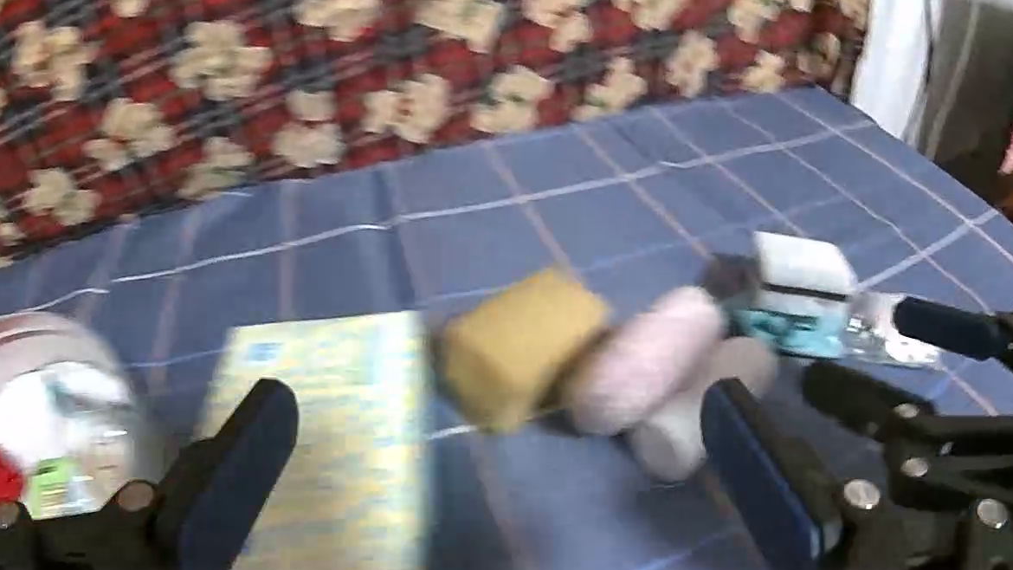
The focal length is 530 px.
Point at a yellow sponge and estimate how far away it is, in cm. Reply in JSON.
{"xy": [504, 351], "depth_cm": 20.9}
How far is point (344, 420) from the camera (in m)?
0.18
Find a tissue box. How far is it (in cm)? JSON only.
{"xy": [336, 542], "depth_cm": 14.5}
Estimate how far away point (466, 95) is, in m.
0.47
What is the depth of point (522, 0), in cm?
42.8
